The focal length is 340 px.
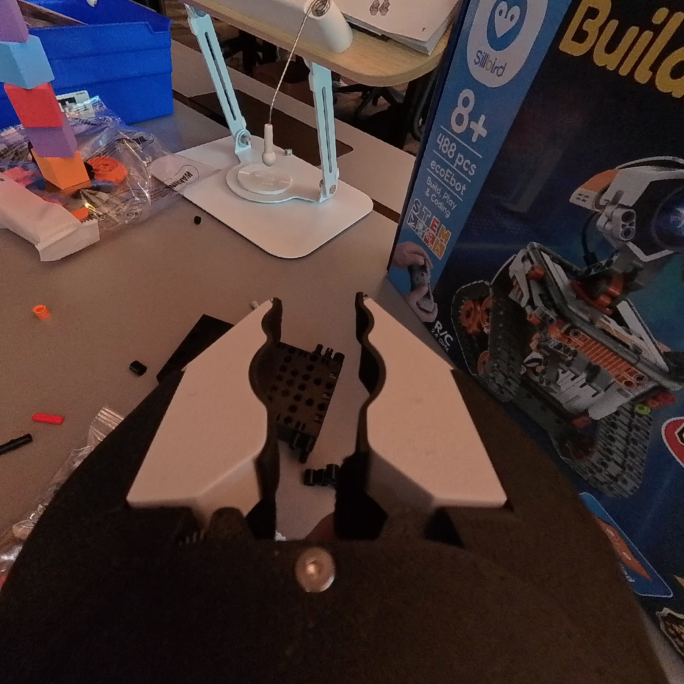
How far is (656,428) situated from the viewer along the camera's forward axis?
165 millimetres

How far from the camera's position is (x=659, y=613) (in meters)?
0.20

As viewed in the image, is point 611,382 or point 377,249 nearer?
point 611,382

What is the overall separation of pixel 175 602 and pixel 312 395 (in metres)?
0.17

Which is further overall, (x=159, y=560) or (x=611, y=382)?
(x=611, y=382)

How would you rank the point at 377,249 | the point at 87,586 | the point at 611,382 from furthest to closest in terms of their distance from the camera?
the point at 377,249 > the point at 611,382 > the point at 87,586

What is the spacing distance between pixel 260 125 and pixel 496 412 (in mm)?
549

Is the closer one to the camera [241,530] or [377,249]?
[241,530]

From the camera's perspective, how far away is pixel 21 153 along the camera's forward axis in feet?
0.97

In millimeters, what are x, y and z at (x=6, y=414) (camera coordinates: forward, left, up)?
(190, 201, -43)

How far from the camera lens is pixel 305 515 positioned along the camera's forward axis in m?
0.20

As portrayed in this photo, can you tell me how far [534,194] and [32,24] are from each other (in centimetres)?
53.6

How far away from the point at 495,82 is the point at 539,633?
0.730 feet

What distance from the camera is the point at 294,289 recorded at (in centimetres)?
30.1

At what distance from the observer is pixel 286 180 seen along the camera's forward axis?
0.39 metres

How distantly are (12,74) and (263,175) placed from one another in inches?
8.54

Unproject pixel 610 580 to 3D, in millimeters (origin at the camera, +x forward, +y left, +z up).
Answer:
(56, -41, -36)

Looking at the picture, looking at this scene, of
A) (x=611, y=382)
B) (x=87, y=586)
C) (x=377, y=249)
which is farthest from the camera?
(x=377, y=249)

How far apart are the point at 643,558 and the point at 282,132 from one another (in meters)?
0.57

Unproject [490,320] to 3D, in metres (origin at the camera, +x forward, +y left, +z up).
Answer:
(0.233, -0.096, 0.015)

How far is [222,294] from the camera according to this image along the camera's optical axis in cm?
28.0

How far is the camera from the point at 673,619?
0.19 m

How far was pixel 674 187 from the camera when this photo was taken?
0.435 ft
